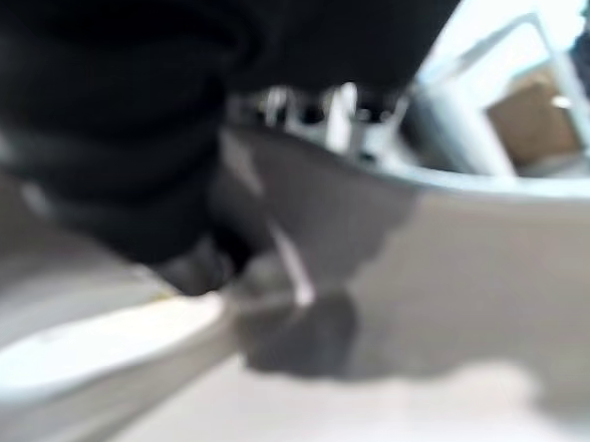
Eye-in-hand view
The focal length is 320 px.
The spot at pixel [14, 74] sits 4.4 centimeters from the camera.
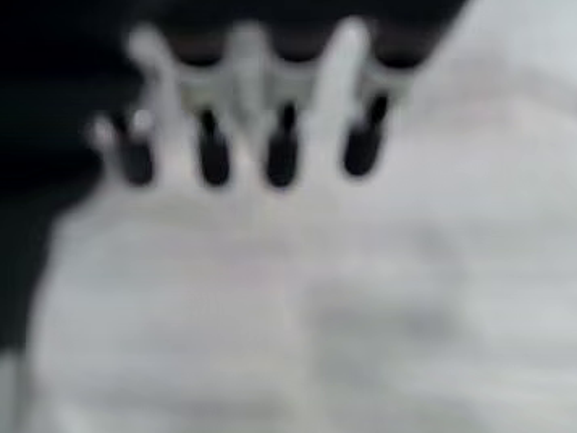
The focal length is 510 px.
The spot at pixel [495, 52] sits 61.4 centimeters from the camera.
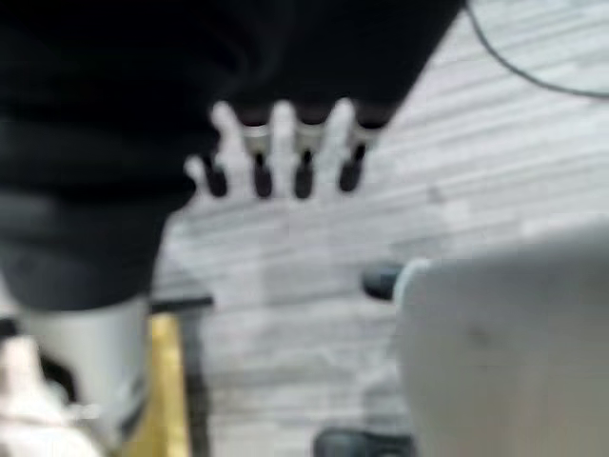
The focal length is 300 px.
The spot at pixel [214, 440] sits 54.4 centimeters from the camera.
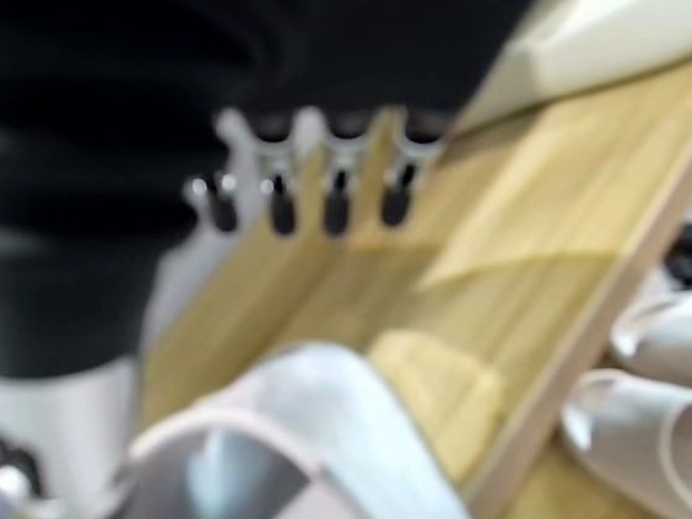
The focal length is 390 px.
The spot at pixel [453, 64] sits 8.2 centimeters from the camera.
